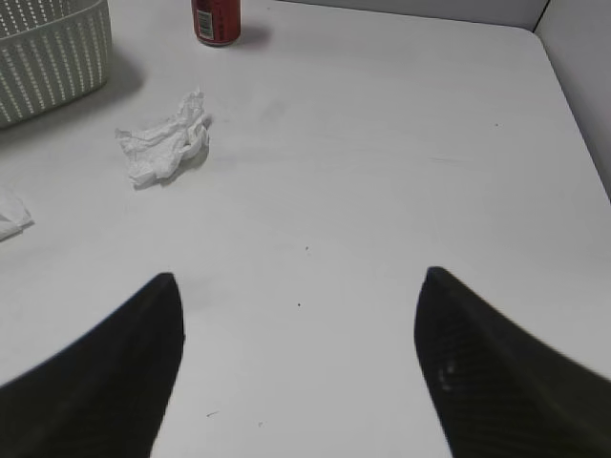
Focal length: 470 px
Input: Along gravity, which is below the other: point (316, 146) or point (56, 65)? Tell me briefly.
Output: Point (316, 146) is lower.
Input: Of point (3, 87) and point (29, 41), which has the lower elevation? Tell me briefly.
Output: Point (3, 87) is lower.
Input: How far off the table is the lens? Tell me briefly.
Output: It's 32.0 centimeters up.
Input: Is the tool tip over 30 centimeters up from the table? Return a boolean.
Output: false
